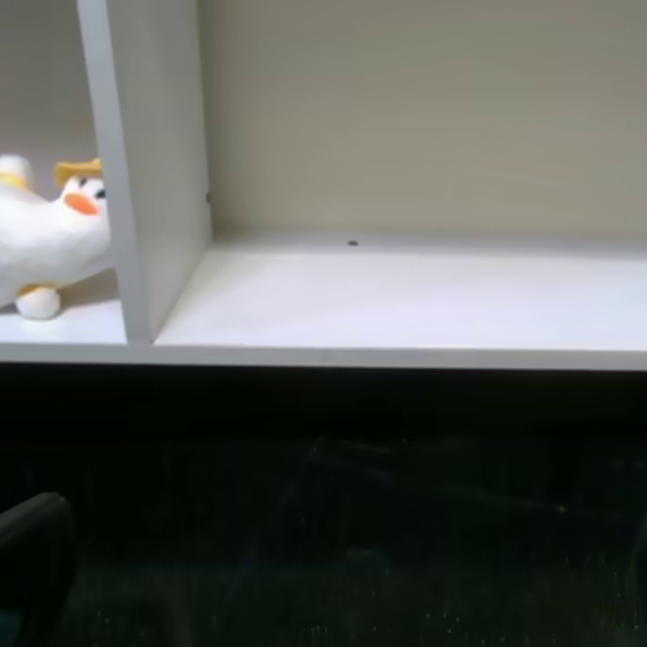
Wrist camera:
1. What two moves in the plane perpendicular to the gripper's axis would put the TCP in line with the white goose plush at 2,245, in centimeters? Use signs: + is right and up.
[-19.9, -3.8]
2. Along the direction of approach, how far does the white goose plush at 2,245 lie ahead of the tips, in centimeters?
22.8
